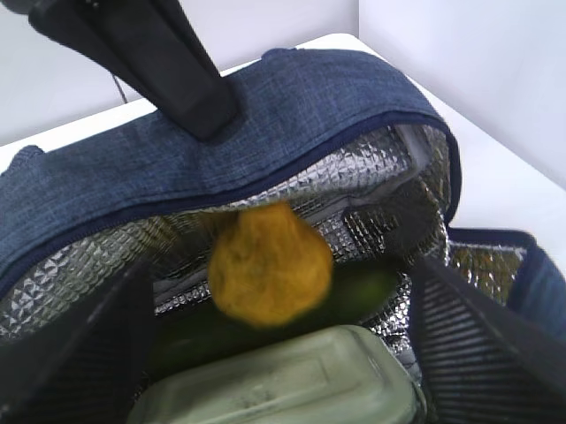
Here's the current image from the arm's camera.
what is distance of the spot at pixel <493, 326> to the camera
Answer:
approx. 8.3 cm
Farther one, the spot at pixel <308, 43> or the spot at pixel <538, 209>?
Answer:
the spot at pixel <308, 43>
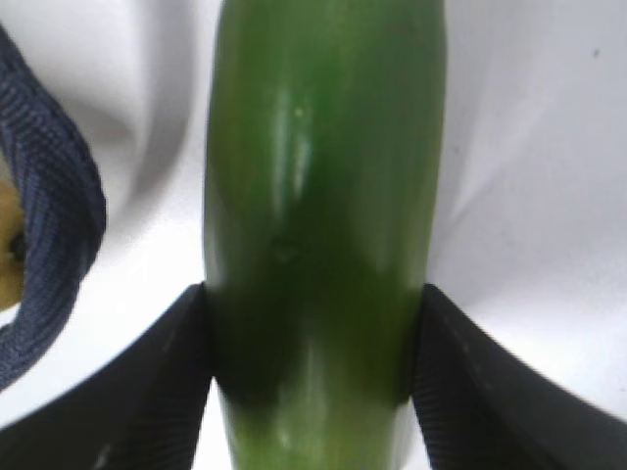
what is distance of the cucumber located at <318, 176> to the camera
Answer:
approx. 8.4 cm
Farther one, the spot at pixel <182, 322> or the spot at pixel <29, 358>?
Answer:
the spot at pixel <29, 358>
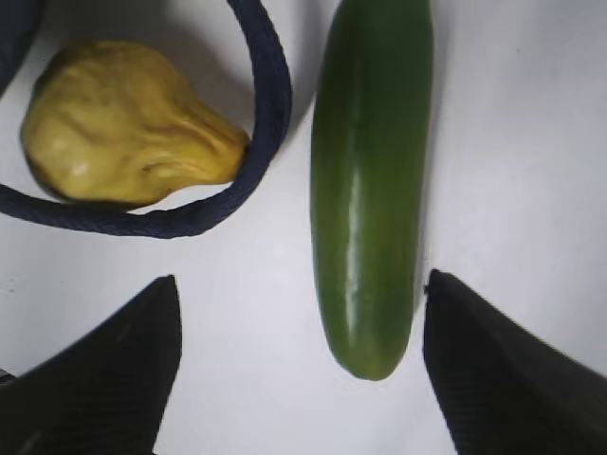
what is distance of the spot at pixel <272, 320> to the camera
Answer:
approx. 29.4 cm
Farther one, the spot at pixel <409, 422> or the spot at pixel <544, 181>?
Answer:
the spot at pixel <409, 422>
